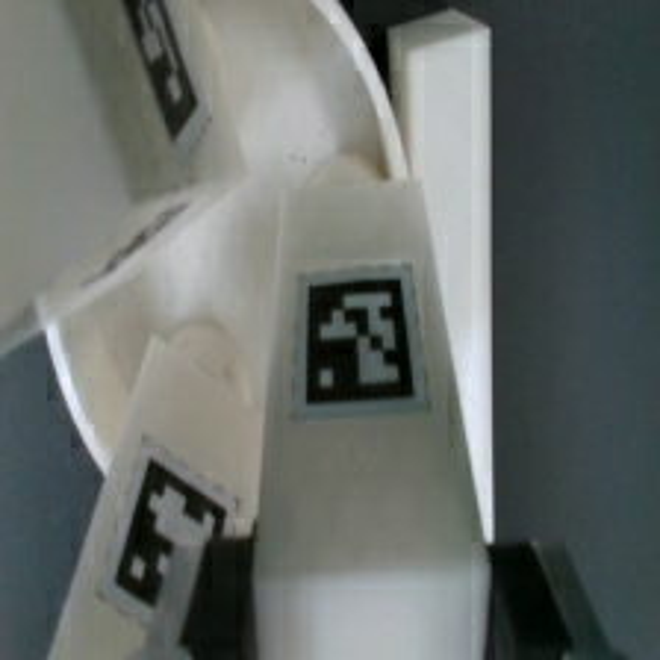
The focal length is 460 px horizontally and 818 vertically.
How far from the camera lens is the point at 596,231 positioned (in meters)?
0.170

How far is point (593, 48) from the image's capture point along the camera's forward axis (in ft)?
0.512

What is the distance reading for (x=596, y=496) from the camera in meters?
0.200

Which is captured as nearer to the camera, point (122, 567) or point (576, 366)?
point (122, 567)

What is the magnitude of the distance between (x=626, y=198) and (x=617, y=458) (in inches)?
2.55

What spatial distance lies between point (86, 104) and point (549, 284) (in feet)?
0.504

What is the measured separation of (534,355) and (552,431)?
2.3cm

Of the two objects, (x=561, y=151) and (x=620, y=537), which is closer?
(x=561, y=151)

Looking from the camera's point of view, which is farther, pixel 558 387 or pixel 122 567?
pixel 558 387

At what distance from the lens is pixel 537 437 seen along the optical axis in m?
0.190

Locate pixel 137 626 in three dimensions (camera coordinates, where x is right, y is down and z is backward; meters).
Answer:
(-0.057, 0.049, -0.135)

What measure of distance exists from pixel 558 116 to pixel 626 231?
0.039 meters

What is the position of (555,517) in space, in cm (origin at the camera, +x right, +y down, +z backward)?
(9.5, 4.6, -20.1)

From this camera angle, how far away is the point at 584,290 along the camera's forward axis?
0.575 feet

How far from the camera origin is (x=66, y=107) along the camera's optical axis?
85 mm

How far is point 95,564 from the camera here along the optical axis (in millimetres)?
138

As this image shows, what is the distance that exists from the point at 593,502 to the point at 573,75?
10.5 centimetres

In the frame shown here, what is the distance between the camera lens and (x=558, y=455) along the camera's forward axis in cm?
19.3

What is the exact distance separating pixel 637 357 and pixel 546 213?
0.184 feet

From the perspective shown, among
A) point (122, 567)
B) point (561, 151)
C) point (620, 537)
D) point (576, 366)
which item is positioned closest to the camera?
point (122, 567)

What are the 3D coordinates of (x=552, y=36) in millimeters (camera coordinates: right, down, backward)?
(72, -54, -154)

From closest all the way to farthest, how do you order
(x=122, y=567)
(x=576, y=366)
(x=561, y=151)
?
(x=122, y=567) < (x=561, y=151) < (x=576, y=366)

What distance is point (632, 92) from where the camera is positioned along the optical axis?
0.524 feet
